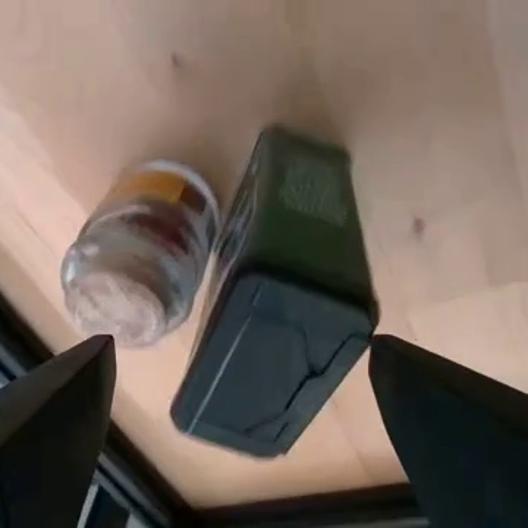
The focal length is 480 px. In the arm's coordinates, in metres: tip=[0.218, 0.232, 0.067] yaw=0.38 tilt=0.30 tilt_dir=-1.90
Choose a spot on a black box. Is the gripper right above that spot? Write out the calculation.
Black box: at (280, 299)
Where the gripper would land: (251, 351)
Offset right in the picture ≈ 0.005 m
Offset up in the picture ≈ 0.021 m
Picture right, in the arm's axes = (cos(yaw), sin(yaw)) = (cos(0.38), sin(0.38)) = (0.929, 0.371)
Picture up, in the arm's axes = (-sin(yaw), cos(yaw)) = (-0.371, 0.929)
Move = offset right × picture right + offset up × picture up = 0.005 × (0.929, 0.371) + 0.021 × (-0.371, 0.929) = (-0.003, 0.021) m
Goal = tip + move = (0.218, 0.232) + (-0.003, 0.021) = (0.215, 0.253) m
Distance to move = √((-0.003)² + 0.021²) = 0.021 m
Lined up (within 0.02 m)? 0.021 ≥ 0.02, so no
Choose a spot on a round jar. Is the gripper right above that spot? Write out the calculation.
Round jar: at (138, 253)
Where the gripper would land: (251, 351)
Offset right in the picture ≈ -0.034 m
Offset up in the picture ≈ 0.009 m
Picture right, in the arm's axes = (cos(yaw), sin(yaw)) = (cos(0.38), sin(0.38)) = (0.929, 0.371)
Picture up, in the arm's axes = (-sin(yaw), cos(yaw)) = (-0.371, 0.929)
Move = offset right × picture right + offset up × picture up = -0.034 × (0.929, 0.371) + 0.009 × (-0.371, 0.929) = (-0.035, -0.004) m
Goal = tip + move = (0.218, 0.232) + (-0.035, -0.004) = (0.183, 0.228) m
Distance to move = √((-0.035)² + (-0.004)²) = 0.035 m
Lined up (within 0.02 m)? 0.035 ≥ 0.02, so no
